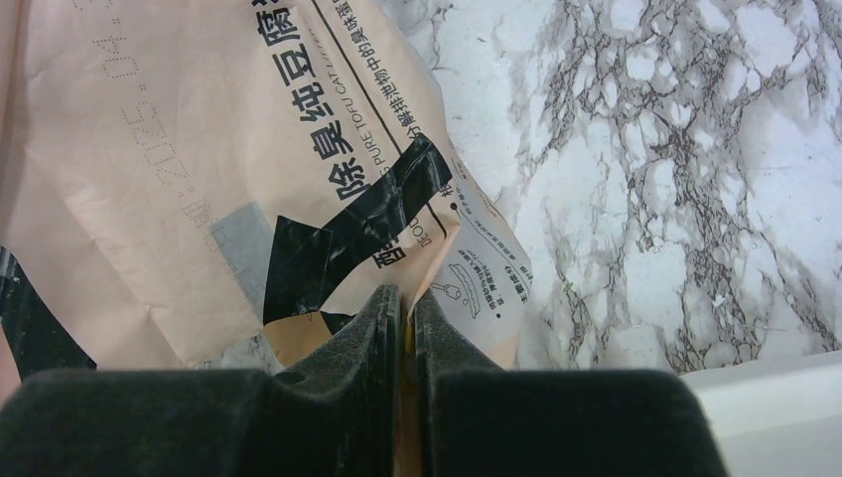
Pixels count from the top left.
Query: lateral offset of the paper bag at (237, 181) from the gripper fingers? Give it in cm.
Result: Left by 5.1cm
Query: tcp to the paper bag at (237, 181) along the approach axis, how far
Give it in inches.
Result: Approx. 0.7in
